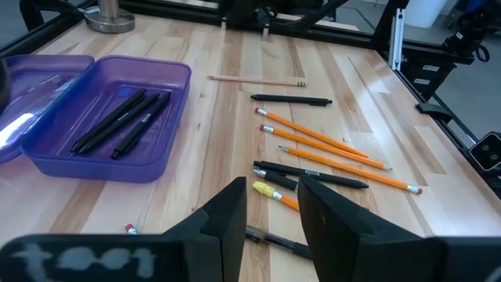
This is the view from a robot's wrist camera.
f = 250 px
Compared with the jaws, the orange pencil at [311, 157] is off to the right.
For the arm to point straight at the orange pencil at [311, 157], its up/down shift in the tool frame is 3 inches down.
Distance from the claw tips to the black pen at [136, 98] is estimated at 12 inches.
